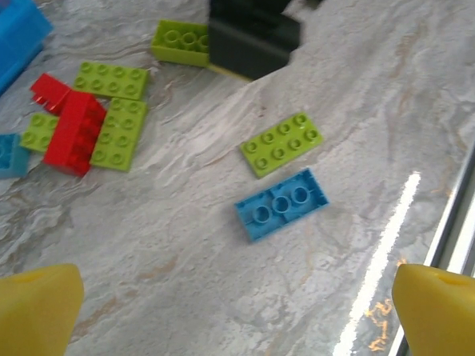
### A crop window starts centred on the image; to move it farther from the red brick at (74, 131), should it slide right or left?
right

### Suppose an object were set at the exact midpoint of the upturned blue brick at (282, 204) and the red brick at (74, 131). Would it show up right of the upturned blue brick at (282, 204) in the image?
no

